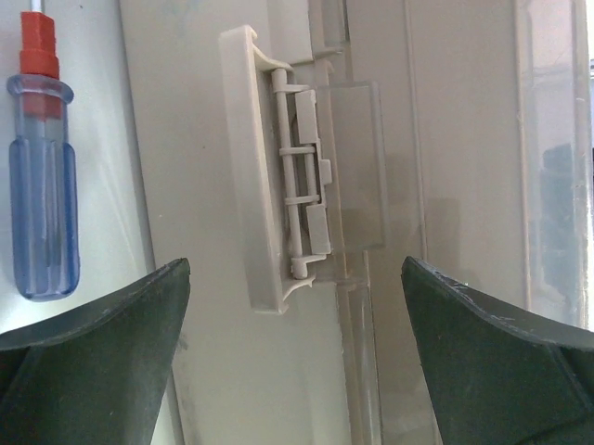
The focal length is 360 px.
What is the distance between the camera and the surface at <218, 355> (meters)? 0.186 m
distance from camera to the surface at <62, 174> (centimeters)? 13.6 cm
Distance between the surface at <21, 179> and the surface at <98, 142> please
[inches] 1.9 in
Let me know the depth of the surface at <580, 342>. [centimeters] 6.5 cm
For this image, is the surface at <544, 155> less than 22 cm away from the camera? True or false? true
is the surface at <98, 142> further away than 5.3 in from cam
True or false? true
